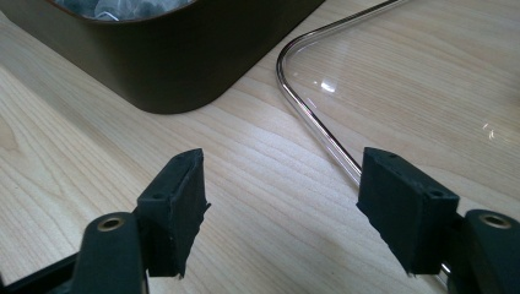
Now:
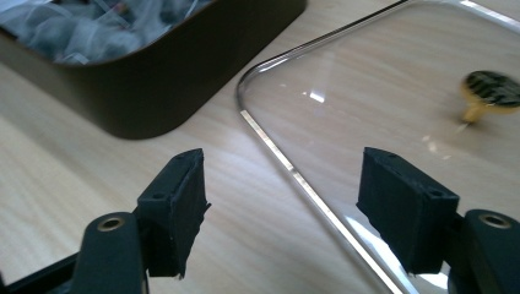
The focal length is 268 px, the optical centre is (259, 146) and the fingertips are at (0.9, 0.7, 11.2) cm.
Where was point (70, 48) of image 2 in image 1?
[99, 6]
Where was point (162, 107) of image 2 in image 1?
[198, 78]
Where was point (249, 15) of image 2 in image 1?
out of view
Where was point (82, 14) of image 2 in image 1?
out of view
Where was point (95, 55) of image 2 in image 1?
[127, 14]
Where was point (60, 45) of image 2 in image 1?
[89, 4]
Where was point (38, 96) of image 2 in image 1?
[61, 63]
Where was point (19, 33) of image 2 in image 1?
out of view
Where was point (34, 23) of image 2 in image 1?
out of view
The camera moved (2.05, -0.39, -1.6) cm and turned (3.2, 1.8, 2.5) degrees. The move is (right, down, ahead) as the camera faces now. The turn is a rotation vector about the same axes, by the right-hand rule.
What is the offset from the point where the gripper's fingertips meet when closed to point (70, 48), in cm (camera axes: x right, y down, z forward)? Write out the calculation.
In image 1: (99, 6)
Lens distortion: small
With the camera's turn undone = (99, 6) rotated by (-3.2, -1.8, -2.5) degrees = (86, 29)
Shift in y = 29 - 48 = -19 px
Pixels from centre = 29 - 146 = -117 px
Depth = (focal length * move down - pixels from centre * move ahead) / shift = (268 * (-0.39) - (-117) * (-1.6)) / (-19) = (-104.52 - 187.2) / (-19) = -291.72 / (-19) = 15.4 cm
Right of the camera ≈ -11.0 cm
Down from the camera ≈ -5.7 cm
Offset = (right, down, depth) - fingertips = (-11.0, -5.7, 15.4) - (0.9, 0.7, 11.2) = (-11.9, -6.4, 4.2) cm
Between the fingers? no
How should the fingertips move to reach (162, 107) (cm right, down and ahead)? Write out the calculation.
In image 1: (198, 78)
Lens distortion: small
With the camera's turn undone = (198, 78) rotated by (-3.2, -1.8, -2.5) degrees = (187, 96)
Shift in x = 187 - 162 = 25 px
Pixels from centre = 187 - 259 = -72 px
Depth = (focal length * move right - pixels from centre * move ahead) / shift = (268 * 2.05 - (-72) * (-1.6)) / 25 = (549.4 - 115.2) / 25 = 434.2 / 25 = 17.4 cm
Right of the camera = (x - centre x) * depth / focal length = (162 - 259) * 17.4 / 268 = -6.3 cm
Down from the camera = (y - centre y) * depth / focal length = (107 - 146) * 17.4 / 268 = -2.5 cm
Offset = (right, down, depth) - fingertips = (-6.3, -2.5, 17.4) - (0.9, 0.7, 11.2) = (-7.2, -3.2, 6.2) cm
Between the fingers? no
